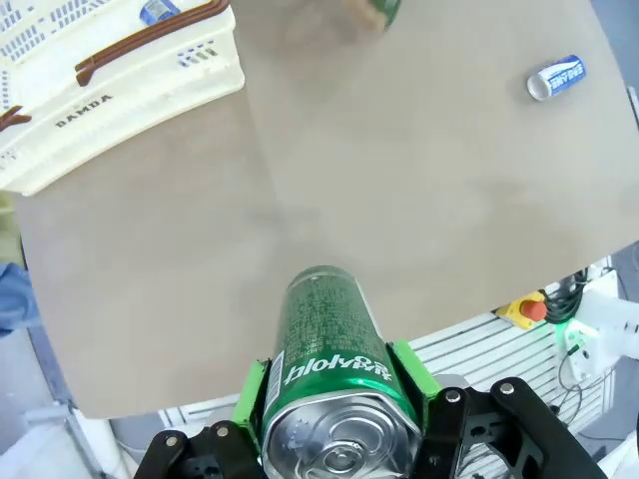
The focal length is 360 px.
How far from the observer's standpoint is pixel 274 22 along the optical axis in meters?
0.44

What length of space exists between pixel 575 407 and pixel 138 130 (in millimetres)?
1086

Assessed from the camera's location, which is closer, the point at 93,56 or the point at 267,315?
the point at 93,56

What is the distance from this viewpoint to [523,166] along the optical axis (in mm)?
512

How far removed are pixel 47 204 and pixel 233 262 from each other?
0.31 meters

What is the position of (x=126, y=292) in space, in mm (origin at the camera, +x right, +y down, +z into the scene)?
(-284, 48, 455)

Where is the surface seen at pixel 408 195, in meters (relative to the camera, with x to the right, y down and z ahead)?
(0.115, -0.090, 0.493)

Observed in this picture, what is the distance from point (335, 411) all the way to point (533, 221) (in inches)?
21.96

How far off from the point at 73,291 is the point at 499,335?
2.528 feet

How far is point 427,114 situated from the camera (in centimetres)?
48.5

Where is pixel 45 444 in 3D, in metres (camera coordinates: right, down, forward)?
(-1.269, 0.836, 1.102)

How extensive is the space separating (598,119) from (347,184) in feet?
1.76

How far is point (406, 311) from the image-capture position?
0.51 meters

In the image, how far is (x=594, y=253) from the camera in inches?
21.66

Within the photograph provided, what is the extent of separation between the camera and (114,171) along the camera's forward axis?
1.434 ft

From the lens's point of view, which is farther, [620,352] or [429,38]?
[620,352]

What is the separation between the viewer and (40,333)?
1.29 m

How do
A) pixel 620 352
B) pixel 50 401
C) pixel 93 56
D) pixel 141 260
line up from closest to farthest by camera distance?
pixel 93 56, pixel 141 260, pixel 620 352, pixel 50 401

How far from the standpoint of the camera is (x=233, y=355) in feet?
1.58

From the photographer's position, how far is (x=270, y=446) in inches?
3.69

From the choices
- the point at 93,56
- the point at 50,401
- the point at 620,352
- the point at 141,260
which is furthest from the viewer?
the point at 50,401

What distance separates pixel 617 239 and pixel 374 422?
2.432 ft

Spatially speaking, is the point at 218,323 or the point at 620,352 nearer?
the point at 218,323
